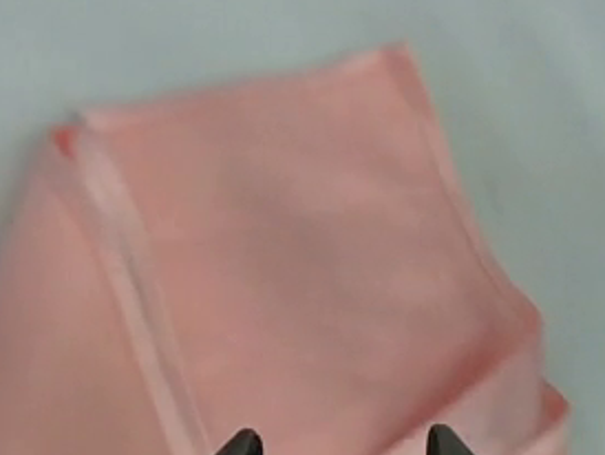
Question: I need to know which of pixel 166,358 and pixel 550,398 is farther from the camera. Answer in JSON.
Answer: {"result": "pixel 550,398"}

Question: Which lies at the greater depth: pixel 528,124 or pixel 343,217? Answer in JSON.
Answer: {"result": "pixel 528,124"}

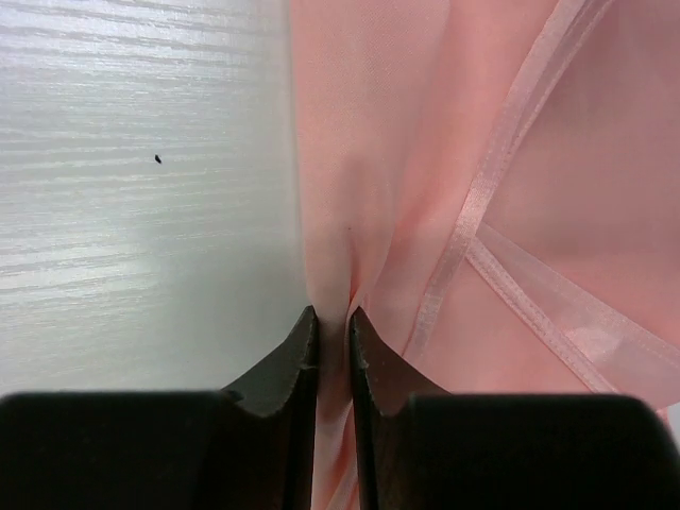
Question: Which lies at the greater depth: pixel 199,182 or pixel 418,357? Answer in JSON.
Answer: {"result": "pixel 418,357"}

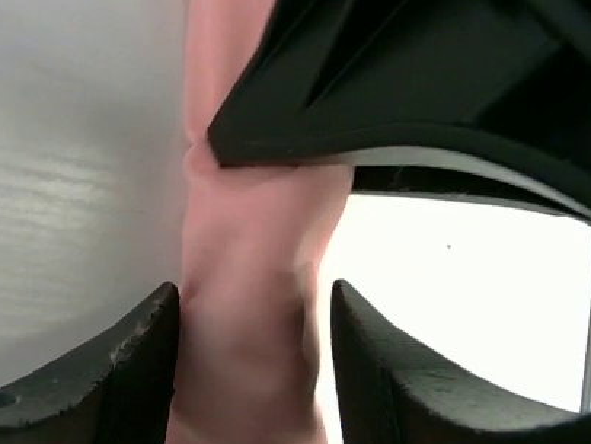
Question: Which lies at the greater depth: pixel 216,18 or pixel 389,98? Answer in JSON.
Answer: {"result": "pixel 216,18"}

